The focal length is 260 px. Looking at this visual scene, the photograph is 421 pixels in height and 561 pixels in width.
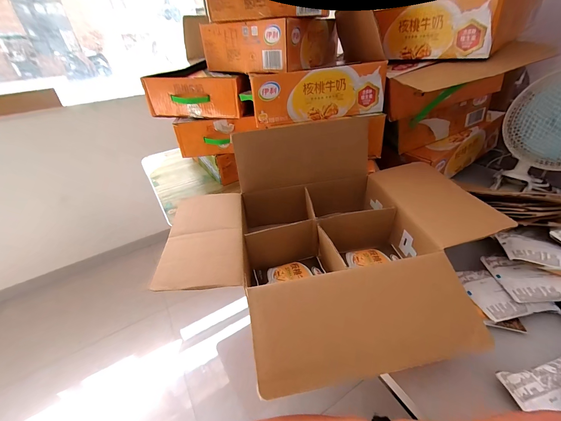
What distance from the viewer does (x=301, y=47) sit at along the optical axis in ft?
2.051

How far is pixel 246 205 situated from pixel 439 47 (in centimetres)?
55.0

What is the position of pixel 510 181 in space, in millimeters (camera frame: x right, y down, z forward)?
(657, -83, 732)

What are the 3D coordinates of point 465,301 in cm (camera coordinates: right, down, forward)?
(25.5, 12.6, 35.5)

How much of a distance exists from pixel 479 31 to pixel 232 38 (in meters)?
0.528

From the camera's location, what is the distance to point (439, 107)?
26.09 inches

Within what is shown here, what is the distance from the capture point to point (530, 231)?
0.481 meters

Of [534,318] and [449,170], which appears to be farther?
[449,170]

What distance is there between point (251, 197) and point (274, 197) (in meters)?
0.054

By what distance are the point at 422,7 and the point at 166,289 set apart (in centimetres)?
72.9

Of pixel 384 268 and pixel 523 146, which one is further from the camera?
pixel 523 146

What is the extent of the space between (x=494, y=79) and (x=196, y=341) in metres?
2.756

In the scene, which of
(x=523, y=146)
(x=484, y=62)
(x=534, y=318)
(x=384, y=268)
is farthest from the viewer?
(x=523, y=146)

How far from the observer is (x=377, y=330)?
335 millimetres

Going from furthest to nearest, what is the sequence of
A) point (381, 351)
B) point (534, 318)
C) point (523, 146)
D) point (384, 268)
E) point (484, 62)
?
point (523, 146) → point (484, 62) → point (534, 318) → point (384, 268) → point (381, 351)

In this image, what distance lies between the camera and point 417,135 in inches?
27.34

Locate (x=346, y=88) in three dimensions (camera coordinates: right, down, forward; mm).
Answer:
(149, -275, 582)

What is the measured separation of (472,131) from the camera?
0.719 m

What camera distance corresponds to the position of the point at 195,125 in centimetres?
74.6

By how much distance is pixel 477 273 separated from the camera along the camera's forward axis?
0.451 metres

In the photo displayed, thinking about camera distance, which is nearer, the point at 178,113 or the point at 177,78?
the point at 177,78

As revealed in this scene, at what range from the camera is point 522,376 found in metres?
0.326

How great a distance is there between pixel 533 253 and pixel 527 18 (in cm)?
52.9
